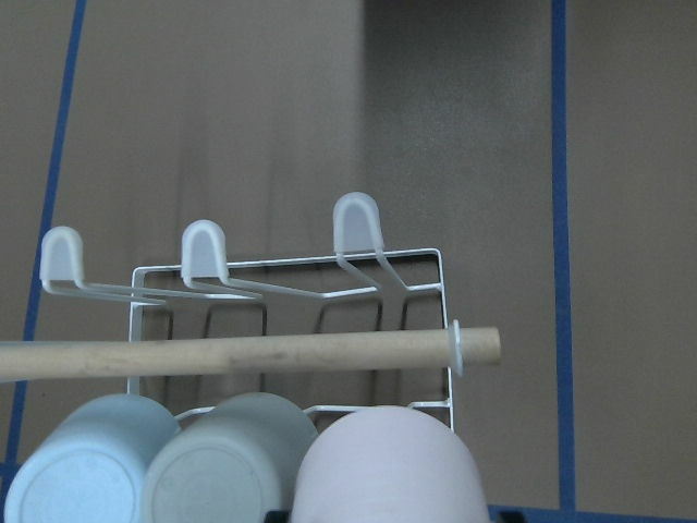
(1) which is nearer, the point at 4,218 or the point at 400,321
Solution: point at 400,321
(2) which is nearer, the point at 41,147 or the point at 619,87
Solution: point at 619,87
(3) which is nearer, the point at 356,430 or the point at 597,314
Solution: point at 356,430
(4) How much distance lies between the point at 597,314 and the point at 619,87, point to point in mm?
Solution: 163
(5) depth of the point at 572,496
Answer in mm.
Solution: 320
